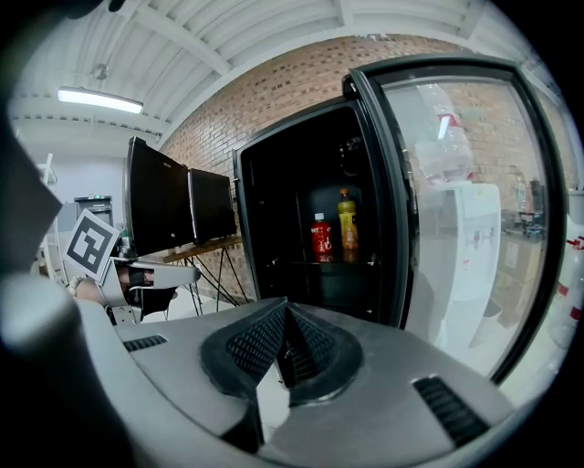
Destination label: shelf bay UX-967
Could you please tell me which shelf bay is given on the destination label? UX-967
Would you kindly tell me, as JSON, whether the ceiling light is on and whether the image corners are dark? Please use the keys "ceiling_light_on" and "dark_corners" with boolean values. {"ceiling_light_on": true, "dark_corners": true}
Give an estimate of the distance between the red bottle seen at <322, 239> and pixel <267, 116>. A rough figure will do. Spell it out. Forty-seven inches.
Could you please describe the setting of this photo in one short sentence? It is an indoor room with a brick wall and a white ceiling.
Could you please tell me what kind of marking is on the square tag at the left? A black-and-white fiducial-style pattern
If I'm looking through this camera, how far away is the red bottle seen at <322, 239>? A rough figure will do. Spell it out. Eighteen inches.
